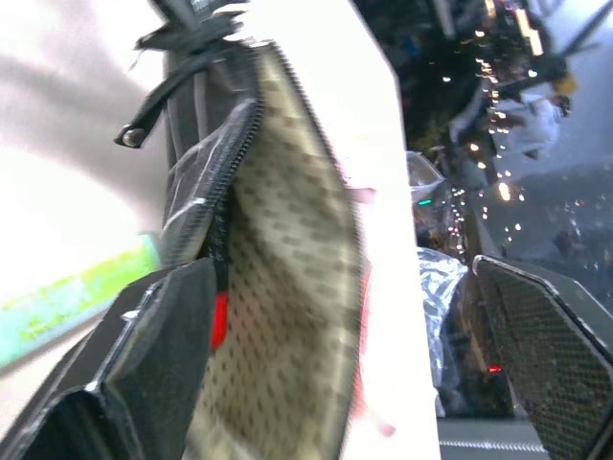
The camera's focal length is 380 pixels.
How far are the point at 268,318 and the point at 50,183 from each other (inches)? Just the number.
4.4
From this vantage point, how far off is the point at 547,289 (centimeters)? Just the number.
7.3
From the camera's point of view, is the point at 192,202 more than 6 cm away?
yes
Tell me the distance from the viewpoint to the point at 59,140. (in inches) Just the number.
6.7
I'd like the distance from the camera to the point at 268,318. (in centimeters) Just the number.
16.5
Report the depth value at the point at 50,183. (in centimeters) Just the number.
16.3
